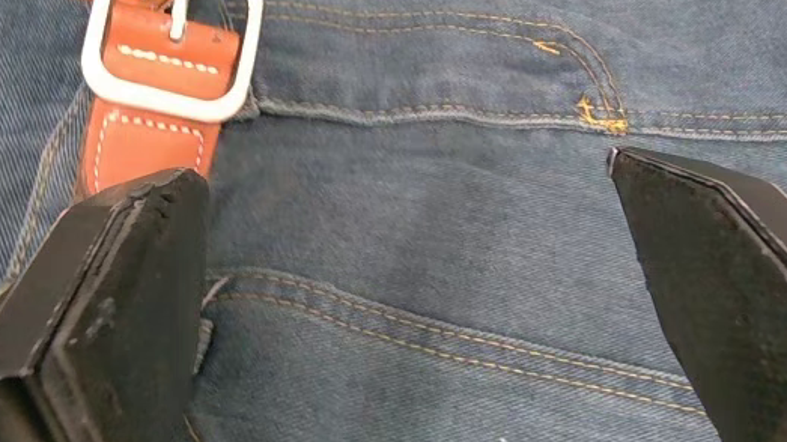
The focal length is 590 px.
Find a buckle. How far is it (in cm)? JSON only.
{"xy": [107, 86], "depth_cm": 12.5}
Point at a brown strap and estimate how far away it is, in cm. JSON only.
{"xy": [137, 59], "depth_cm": 12.9}
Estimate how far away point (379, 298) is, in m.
0.160
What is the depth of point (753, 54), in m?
0.226
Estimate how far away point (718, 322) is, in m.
0.073
